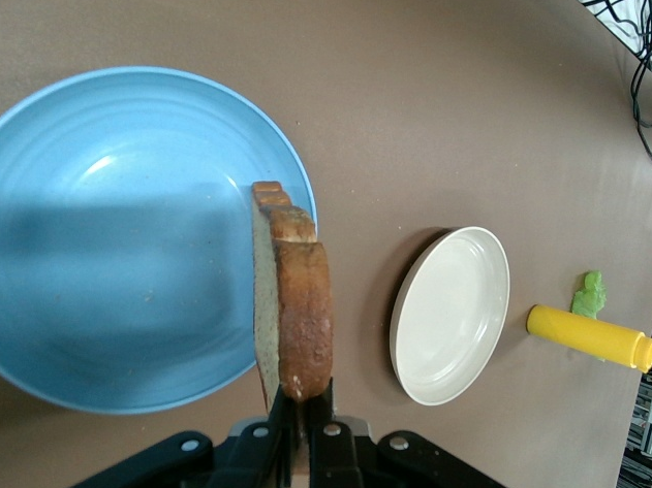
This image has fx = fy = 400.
[request] How far does the camera sit from the slice at (303,306)? Answer in centimetres. No need to be exact.
[reply] 13 cm.
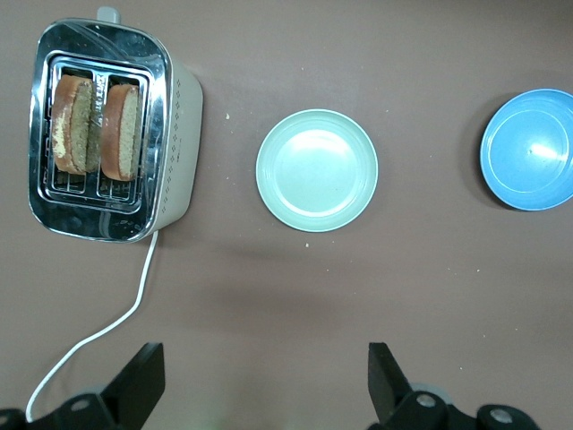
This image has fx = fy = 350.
[request] How far does the camera sit from the mint-green plate at (317,169)? Answer in centimetres. No need to be exact.
[reply] 58 cm.
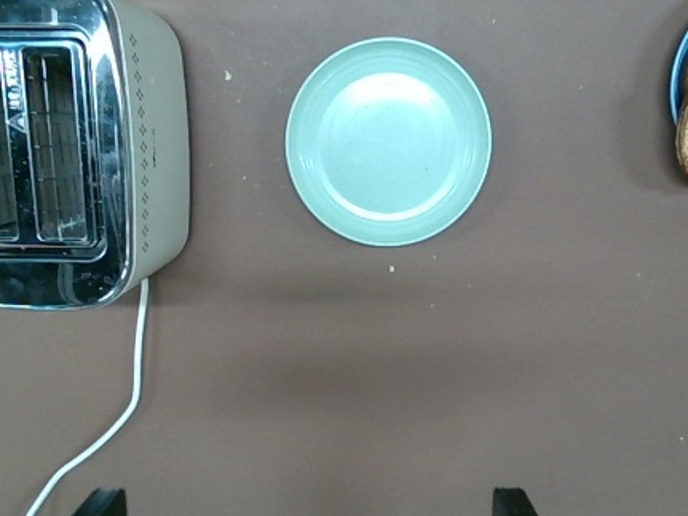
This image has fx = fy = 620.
[request] How far does the camera sit from the surface at (118,15)? Answer in centimetres. No need to be exact.
[reply] 45 cm.
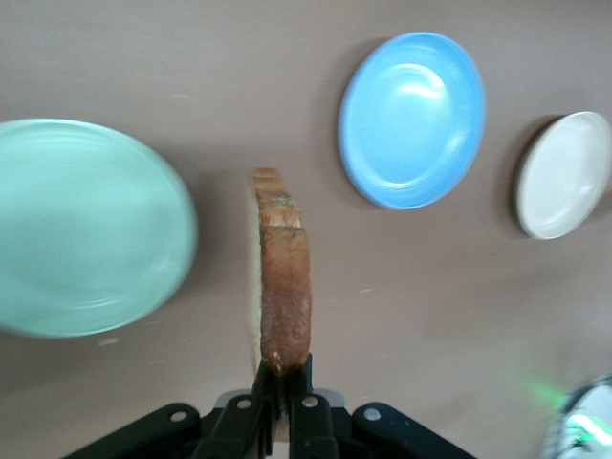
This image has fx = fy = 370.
[request] How far does the camera sit from the slice at (284,277)? Answer in centimetres. No need to be exact.
[reply] 13 cm.
